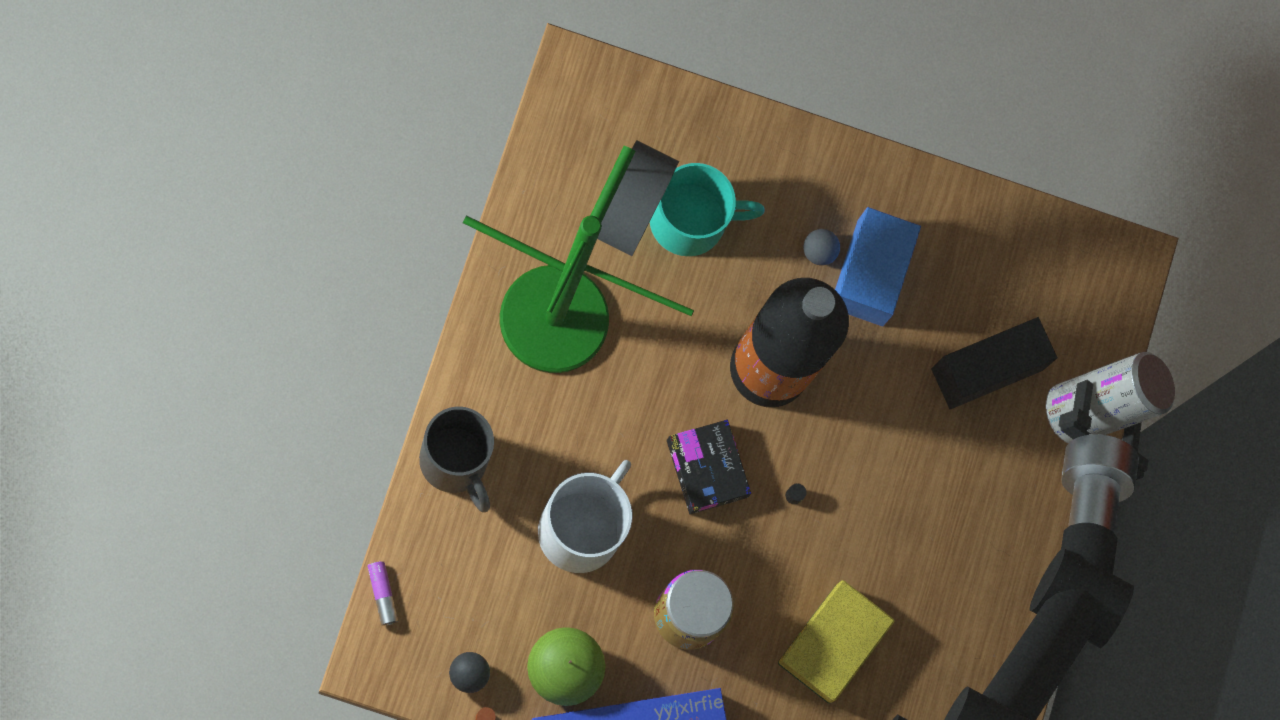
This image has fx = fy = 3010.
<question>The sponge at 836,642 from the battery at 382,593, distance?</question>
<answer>1.6 ft</answer>
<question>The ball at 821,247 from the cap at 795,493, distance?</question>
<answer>0.9 ft</answer>
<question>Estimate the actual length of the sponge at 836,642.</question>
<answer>0.4 ft</answer>
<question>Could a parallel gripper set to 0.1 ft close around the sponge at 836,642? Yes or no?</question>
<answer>No</answer>
